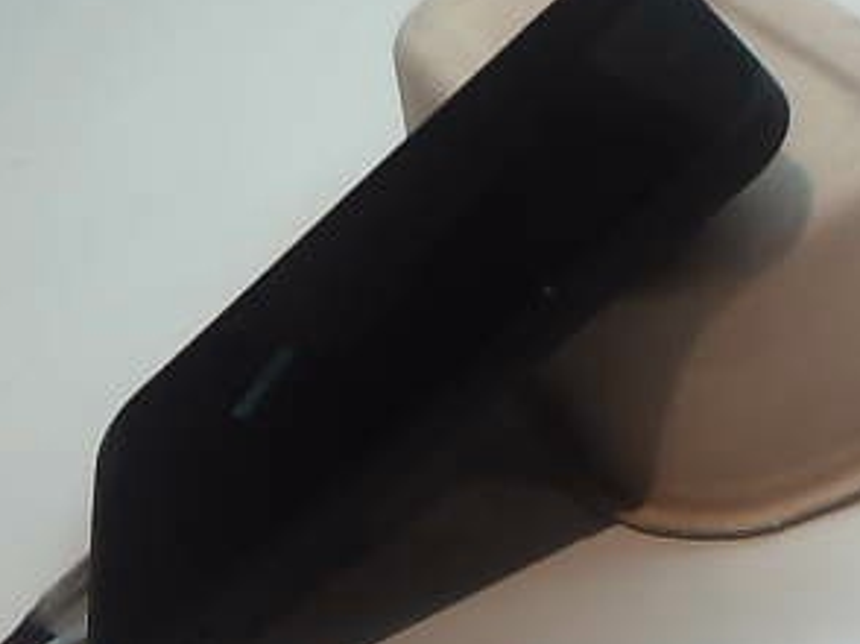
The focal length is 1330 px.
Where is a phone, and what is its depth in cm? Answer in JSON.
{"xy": [253, 469], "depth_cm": 25.0}
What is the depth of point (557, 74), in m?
0.255
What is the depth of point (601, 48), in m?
0.250
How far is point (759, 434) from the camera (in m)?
0.237
